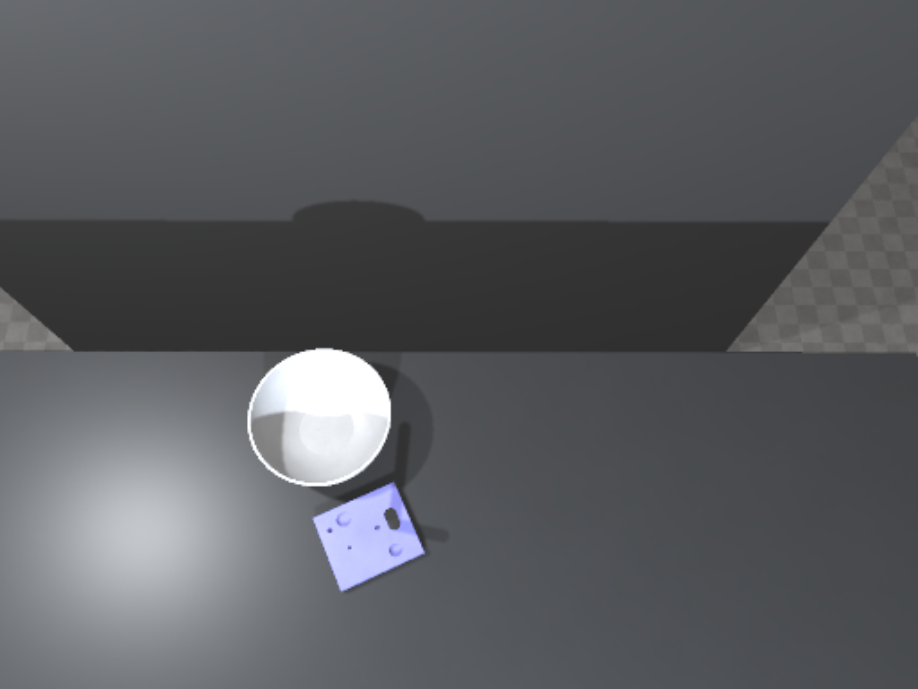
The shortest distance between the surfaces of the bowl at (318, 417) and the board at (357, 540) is 1 inch.
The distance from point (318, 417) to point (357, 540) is 6 inches.
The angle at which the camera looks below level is 67°.
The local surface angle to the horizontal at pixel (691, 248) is 90°.
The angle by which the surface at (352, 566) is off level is 0°.
